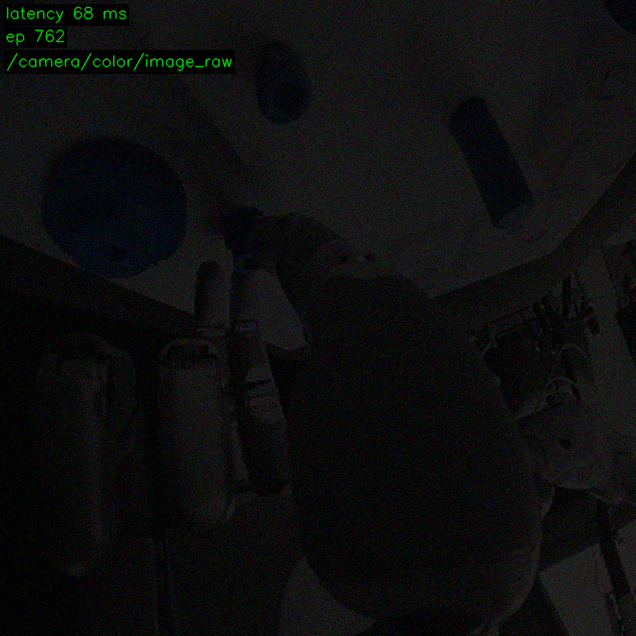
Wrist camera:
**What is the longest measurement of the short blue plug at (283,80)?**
1.7 cm

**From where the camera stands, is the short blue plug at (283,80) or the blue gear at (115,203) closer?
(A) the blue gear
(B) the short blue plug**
(B)

